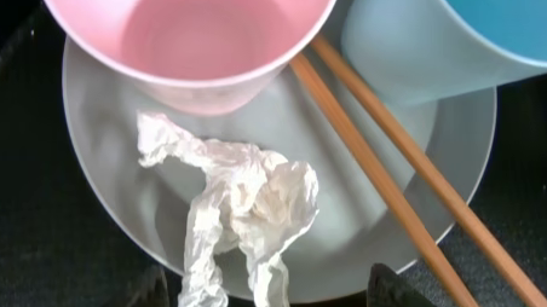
Camera-to-point at 232,192 range in cm? Format: JSON
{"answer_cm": 14}
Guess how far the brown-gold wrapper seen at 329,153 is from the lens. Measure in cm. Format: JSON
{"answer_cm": null}
Locate the pink cup with one point. Format: JSON
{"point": [185, 12]}
What is the distance between the camera and the crumpled white napkin seen at 240,213 in cm? Format: JSON
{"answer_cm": 14}
